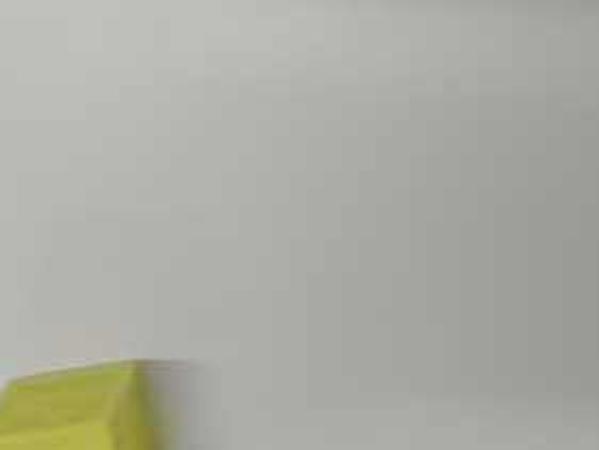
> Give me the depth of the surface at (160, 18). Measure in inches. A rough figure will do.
16
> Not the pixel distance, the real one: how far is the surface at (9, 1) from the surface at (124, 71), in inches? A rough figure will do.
2
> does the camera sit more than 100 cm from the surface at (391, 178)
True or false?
false
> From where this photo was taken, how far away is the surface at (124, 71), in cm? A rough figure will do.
41
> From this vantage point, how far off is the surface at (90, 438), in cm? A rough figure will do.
40
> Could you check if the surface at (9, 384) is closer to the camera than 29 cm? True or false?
false
